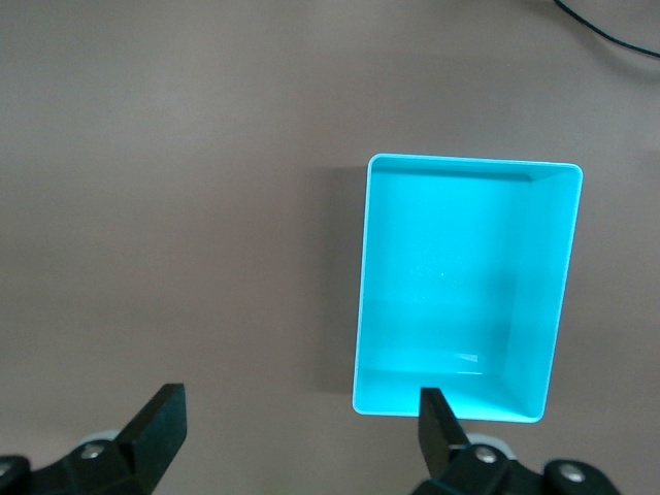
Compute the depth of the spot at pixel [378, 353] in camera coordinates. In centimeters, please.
59 centimeters
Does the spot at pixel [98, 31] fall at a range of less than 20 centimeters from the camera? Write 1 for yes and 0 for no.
0
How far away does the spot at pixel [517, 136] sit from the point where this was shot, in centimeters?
53 centimeters
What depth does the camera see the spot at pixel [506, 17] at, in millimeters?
502 millimeters
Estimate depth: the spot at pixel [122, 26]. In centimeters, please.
51 centimeters
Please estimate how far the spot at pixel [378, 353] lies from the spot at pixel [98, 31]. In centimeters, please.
58 centimeters
